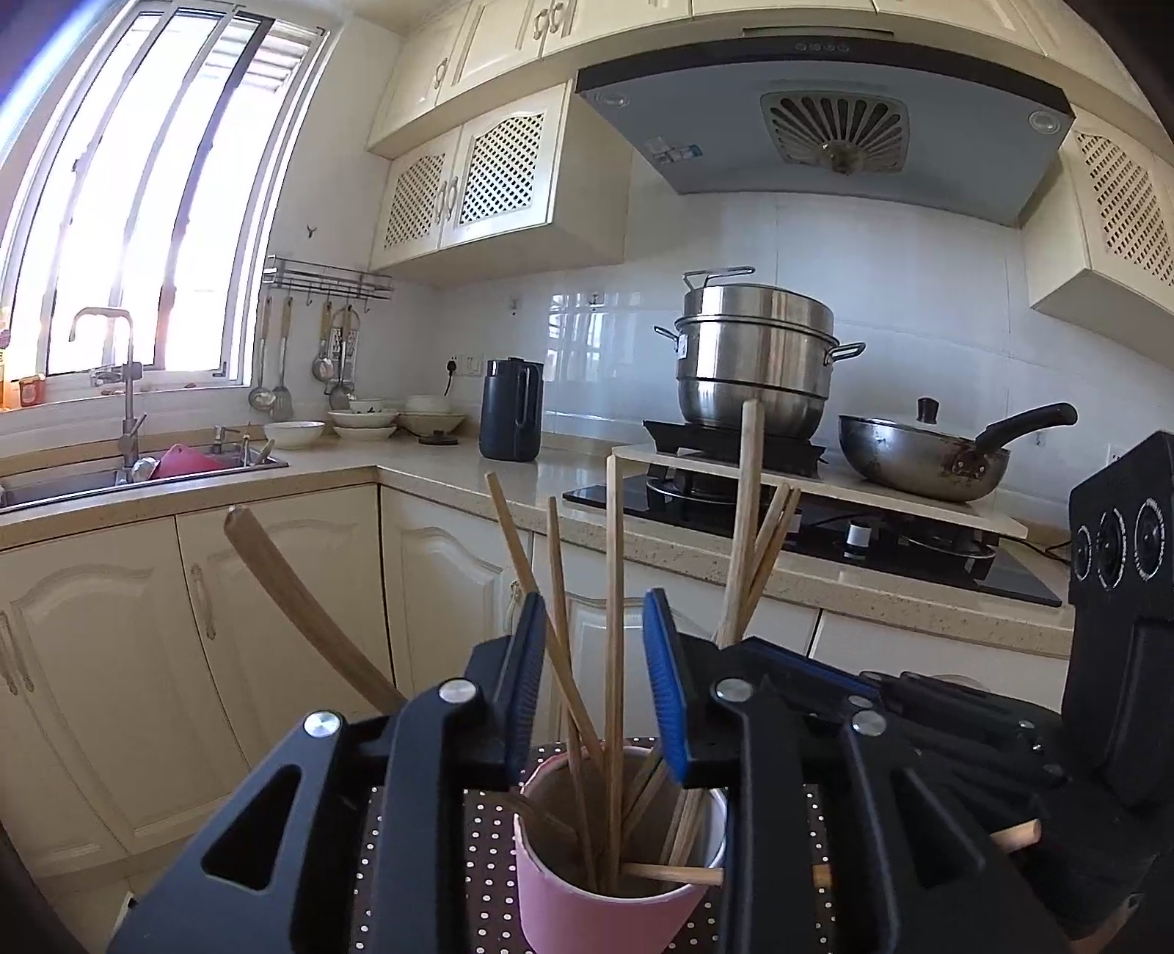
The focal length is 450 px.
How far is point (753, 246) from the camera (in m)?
0.926
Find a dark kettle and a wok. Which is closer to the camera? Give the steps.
Dark kettle: at (513, 408), depth ≈ 96.6 cm
Wok: at (923, 454), depth ≈ 48.5 cm
Depths: 48.5 < 96.6
Closer: wok
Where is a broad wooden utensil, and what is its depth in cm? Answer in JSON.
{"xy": [307, 610], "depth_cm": 7.8}
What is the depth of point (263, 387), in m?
1.011
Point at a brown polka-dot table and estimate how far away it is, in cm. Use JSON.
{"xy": [486, 864], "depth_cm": 18.5}
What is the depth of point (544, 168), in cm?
83.2
